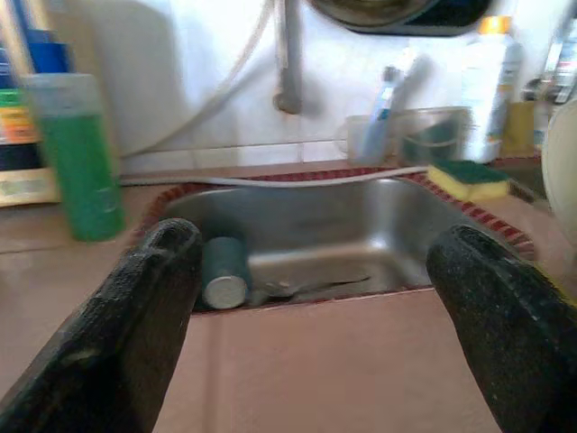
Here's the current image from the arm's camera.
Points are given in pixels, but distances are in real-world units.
Find the distance between the spot at (x=147, y=354) and the spot at (x=58, y=281). Reply in plain English.
Answer:
Straight-line distance, the spot at (x=147, y=354) to the spot at (x=58, y=281): 31.7 cm.
Find the distance between the spot at (x=76, y=282) and the dark cylindrical cup @ (x=224, y=271). Reply in plain English.
Answer:
Straight-line distance, the spot at (x=76, y=282) to the dark cylindrical cup @ (x=224, y=271): 21.0 cm.
Find the distance between the spot at (x=549, y=48) and the spot at (x=38, y=27). Reply in plain English.
Answer:
Straight-line distance, the spot at (x=549, y=48) to the spot at (x=38, y=27): 78.2 cm.
Find the distance between the spot at (x=188, y=375) and the spot at (x=364, y=357). Reply in plain English.
Answer:
Straight-line distance, the spot at (x=188, y=375) to the spot at (x=364, y=357): 11.1 cm.
Along the viewing direction, how far away is the dark cylindrical cup @ (x=224, y=271)? Use a full sentence.
Answer:
The distance between the lens and the dark cylindrical cup @ (x=224, y=271) is 50.7 cm.
